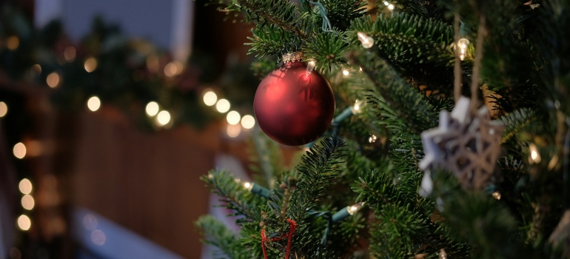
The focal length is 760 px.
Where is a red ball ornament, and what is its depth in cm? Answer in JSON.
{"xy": [294, 104], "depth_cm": 66.4}
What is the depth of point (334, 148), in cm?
69.8
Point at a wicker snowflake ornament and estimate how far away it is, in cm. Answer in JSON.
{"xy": [464, 145], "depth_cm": 56.5}
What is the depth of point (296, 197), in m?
0.69
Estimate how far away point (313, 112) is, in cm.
66.7
